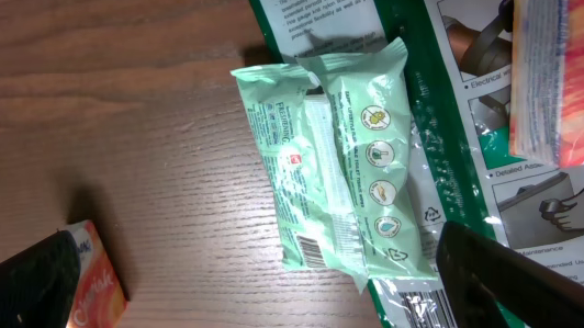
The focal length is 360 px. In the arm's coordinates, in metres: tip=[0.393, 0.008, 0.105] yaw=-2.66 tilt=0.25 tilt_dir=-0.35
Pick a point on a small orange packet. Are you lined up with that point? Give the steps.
Small orange packet: at (91, 286)
Going straight down, the gripper lands at: (281, 156)
Error right in the picture ≈ -0.120 m
Error up in the picture ≈ -0.098 m
Picture right, in the arm's axes = (cos(yaw), sin(yaw)) = (cos(-2.66), sin(-2.66)) = (-0.886, -0.463)
Picture up, in the arm's axes = (-sin(yaw), cos(yaw)) = (0.463, -0.886)
Move = error right × picture right + error up × picture up = -0.120 × (-0.886, -0.463) + (-0.098) × (0.463, -0.886) = (0.061, 0.142) m
New position = tip + move = (0.393, 0.008) + (0.061, 0.142) = (0.454, 0.150) m
Distance to move = √(0.061² + 0.142²) = 0.155 m
Lined up (within 0.02 m)? 0.155 ≥ 0.02, so no
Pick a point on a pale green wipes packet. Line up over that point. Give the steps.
Pale green wipes packet: at (338, 166)
Going straight down, the gripper lands at: (281, 156)
Error right in the picture ≈ 0.028 m
Error up in the picture ≈ -0.002 m
Picture right, in the arm's axes = (cos(yaw), sin(yaw)) = (cos(-2.66), sin(-2.66)) = (-0.886, -0.463)
Picture up, in the arm's axes = (-sin(yaw), cos(yaw)) = (0.463, -0.886)
Move = error right × picture right + error up × picture up = 0.028 × (-0.886, -0.463) + (-0.002) × (0.463, -0.886) = (-0.026, -0.011) m
New position = tip + move = (0.393, 0.008) + (-0.026, -0.011) = (0.367, -0.003) m
Distance to move = √((-0.026)² + (-0.011)²) = 0.028 m
Lined up to begin with (within 0.02 m)? 0.028 ≥ 0.02, so no
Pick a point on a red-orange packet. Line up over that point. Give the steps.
Red-orange packet: at (558, 72)
Going straight down, the gripper lands at: (281, 156)
Error right in the picture ≈ 0.108 m
Error up in the picture ≈ 0.045 m
Picture right, in the arm's axes = (cos(yaw), sin(yaw)) = (cos(-2.66), sin(-2.66)) = (-0.886, -0.463)
Picture up, in the arm's axes = (-sin(yaw), cos(yaw)) = (0.463, -0.886)
Move = error right × picture right + error up × picture up = 0.108 × (-0.886, -0.463) + 0.045 × (0.463, -0.886) = (-0.075, -0.090) m
New position = tip + move = (0.393, 0.008) + (-0.075, -0.090) = (0.318, -0.082) m
Distance to move = √((-0.075)² + (-0.090)²) = 0.117 m
Lined up to begin with (within 0.02 m)? 0.117 ≥ 0.02, so no
